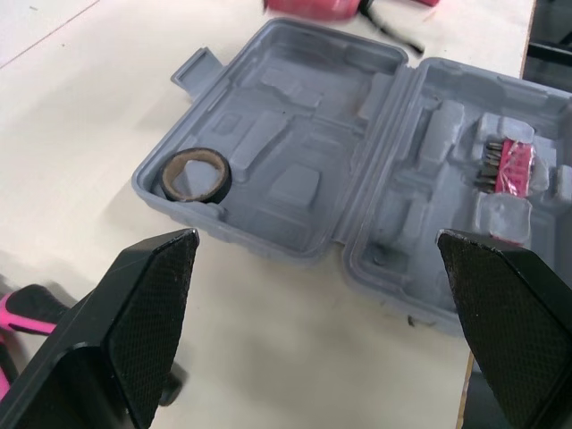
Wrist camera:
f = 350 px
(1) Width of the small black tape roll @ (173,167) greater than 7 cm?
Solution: No
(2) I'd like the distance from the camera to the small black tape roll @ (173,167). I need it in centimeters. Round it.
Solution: 22
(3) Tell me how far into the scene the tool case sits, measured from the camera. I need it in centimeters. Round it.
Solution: 24
